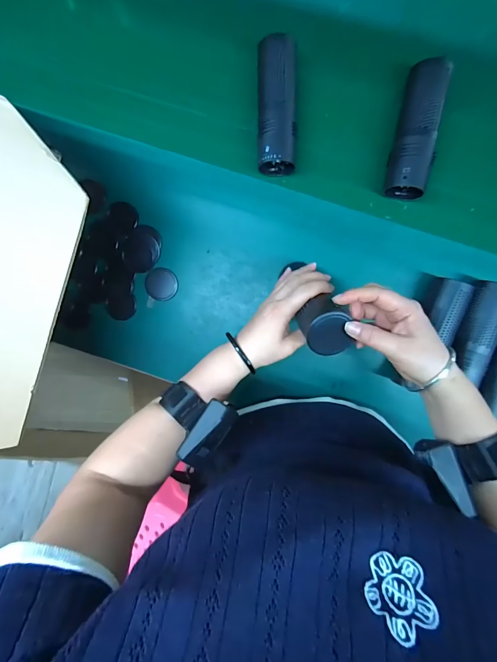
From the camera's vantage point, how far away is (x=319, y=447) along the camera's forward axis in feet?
1.06

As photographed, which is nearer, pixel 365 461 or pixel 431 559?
pixel 431 559

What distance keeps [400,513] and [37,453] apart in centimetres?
125.3

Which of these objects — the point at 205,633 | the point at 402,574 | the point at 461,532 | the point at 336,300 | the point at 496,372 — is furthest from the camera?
the point at 496,372

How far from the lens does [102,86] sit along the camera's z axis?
74.3 cm

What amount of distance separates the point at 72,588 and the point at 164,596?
7.6 cm

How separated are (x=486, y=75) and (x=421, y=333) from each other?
0.45 metres

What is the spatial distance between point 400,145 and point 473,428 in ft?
1.23

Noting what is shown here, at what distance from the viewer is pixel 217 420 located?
12.66 inches

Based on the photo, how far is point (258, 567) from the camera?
162 mm

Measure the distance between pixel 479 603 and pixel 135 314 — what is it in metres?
0.50

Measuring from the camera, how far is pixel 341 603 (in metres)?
0.16

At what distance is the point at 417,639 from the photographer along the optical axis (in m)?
0.15

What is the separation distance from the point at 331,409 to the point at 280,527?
0.28 metres

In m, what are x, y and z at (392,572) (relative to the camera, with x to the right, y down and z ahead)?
(0.079, 0.132, 0.174)

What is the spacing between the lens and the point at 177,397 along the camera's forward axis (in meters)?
0.35

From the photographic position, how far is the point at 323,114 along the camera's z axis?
0.48 metres

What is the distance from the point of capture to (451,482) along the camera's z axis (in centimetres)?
29.6

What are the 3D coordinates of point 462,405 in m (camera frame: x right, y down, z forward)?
(0.209, 0.073, 0.311)

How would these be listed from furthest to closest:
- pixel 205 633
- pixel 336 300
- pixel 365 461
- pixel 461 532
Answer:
pixel 336 300
pixel 365 461
pixel 461 532
pixel 205 633

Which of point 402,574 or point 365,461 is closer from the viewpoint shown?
point 402,574

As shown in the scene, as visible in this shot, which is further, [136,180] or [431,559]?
[136,180]

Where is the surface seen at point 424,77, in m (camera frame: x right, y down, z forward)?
(0.233, -0.335, 0.420)
